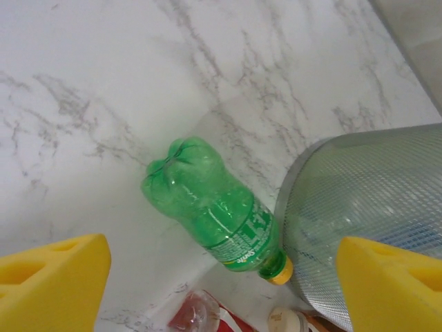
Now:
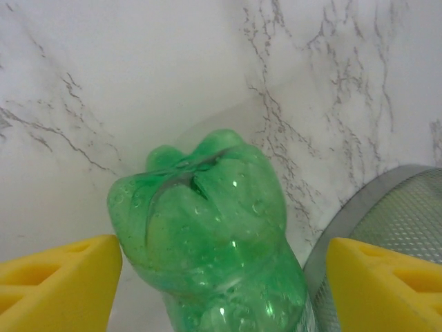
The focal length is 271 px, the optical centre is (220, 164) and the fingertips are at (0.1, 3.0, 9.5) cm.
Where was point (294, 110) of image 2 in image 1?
[240, 118]
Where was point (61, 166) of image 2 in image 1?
[127, 167]
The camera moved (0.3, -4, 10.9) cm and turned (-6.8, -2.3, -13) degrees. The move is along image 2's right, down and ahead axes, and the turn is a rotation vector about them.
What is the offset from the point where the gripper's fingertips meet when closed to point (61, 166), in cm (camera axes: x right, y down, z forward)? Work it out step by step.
Same point in image 1: (127, 167)
Lens distortion: small
Corrected for the turn = (127, 167) rotated by (6.8, 2.3, 13) degrees = (143, 115)
Shift in x = 143 − 61 = 82 px
Pixels from centre = 143 − 220 = -77 px
Depth = (focal length × move right − pixels from centre × move ahead) ÷ shift = (271 × 0.3 − (-77) × 10.9) ÷ 82 = (81.3 − (-839.3)) ÷ 82 = 920.6 ÷ 82 = 11.2 cm
Right of the camera = (x − centre x) × depth ÷ focal length = (61 − 220) × 11.2 ÷ 271 = -6.6 cm
Down from the camera = (y − centre y) × depth ÷ focal length = (166 − 164) × 11.2 ÷ 271 = 0.1 cm
Offset = (right, down, depth) − fingertips = (-6.6, 0.1, 11.2) − (0.1, 3.0, 9.5) = (-6.7, -2.9, 1.7) cm
Between the fingers? no
